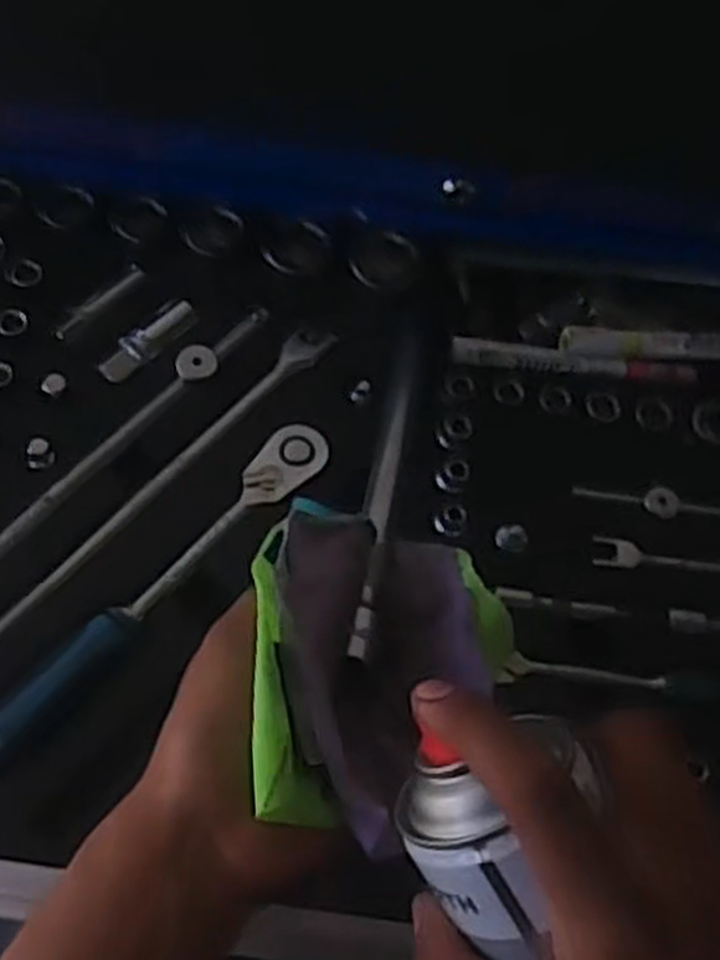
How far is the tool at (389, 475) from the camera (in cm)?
44.8
